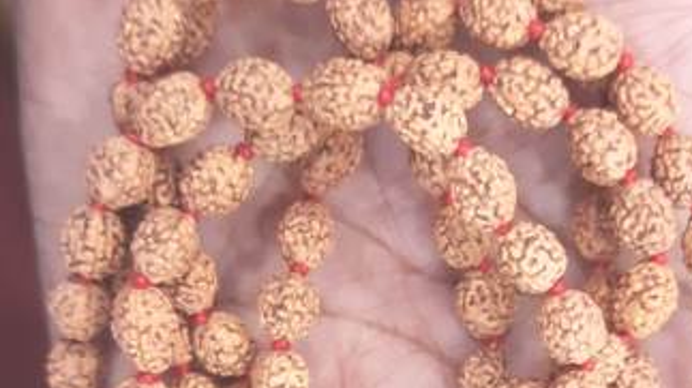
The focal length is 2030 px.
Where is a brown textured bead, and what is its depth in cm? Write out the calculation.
Position in the image: (146, 329)
Edge pixels: (129, 288), (161, 371)
Apparent size = √((161 - 129)² + (371 - 288)²) = 89 px
True size ≈ 1.0 cm
Depth = focal length · true size / apparent size = 2030 · 1.0 / 89 = 22.8 cm
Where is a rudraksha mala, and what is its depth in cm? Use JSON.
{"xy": [478, 234], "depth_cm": 24.0}
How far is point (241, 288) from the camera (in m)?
0.248
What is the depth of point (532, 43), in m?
0.241
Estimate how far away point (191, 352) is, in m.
0.241
